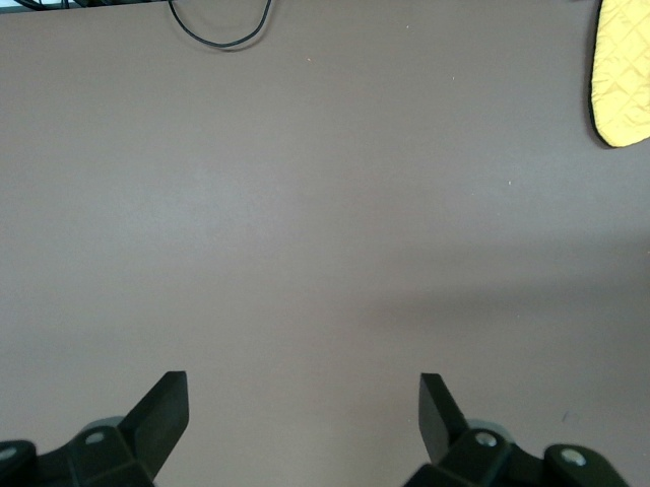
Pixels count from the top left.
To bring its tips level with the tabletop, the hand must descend 44.7cm.
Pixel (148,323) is 0.0cm above the tabletop.
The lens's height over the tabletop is 60.7cm.
